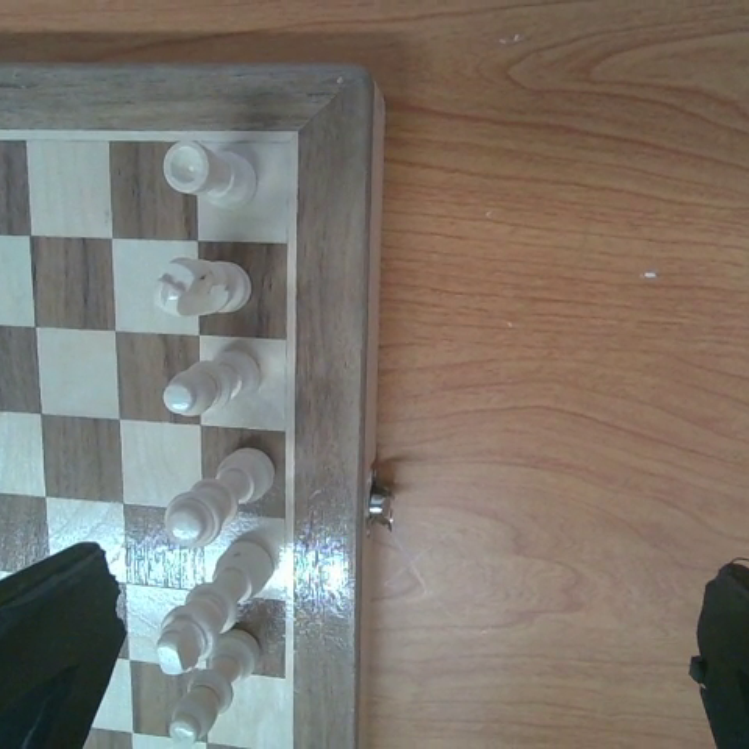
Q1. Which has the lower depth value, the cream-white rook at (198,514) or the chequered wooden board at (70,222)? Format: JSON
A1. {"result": "cream-white rook"}

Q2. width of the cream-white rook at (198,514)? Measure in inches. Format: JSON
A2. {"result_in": 0.5}

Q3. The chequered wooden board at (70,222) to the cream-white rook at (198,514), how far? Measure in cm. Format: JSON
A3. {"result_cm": 11.1}

